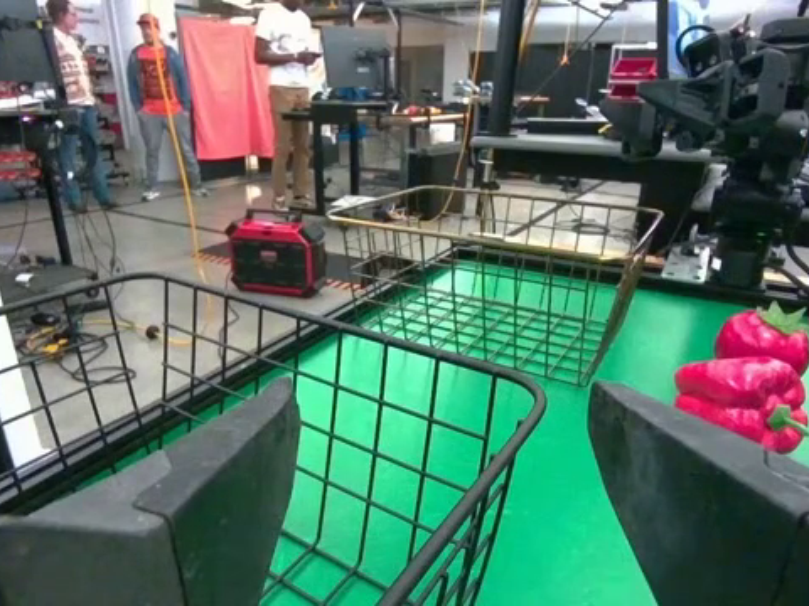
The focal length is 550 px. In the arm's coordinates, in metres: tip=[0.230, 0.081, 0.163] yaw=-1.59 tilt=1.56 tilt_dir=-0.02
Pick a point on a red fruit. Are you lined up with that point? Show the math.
Red fruit: pixel (760, 330)
Spot straight below the gripper: below the picture
Gap right in the picture ≈ 0.290 m
Gap up in the picture ≈ 0.316 m
Picture right, in the arm's axes = (cos(yaw), sin(yaw)) = (cos(-1.59), sin(-1.59)) = (-0.019, -1.000)
Picture up, in the arm's axes = (-sin(yaw), cos(yaw)) = (1.000, -0.019)
Move = gap right × picture right + gap up × picture up = 0.290 × (-0.019, -1.000) + 0.316 × (1.000, -0.019) = (0.310, -0.296) m
Target = tip + move = (0.230, 0.081) + (0.310, -0.296) = (0.540, -0.215) m
Length of the move = √(0.310² + (-0.296)²) = 0.429 m
Lined up (within 0.02 m)? 0.429 ≥ 0.02, so no
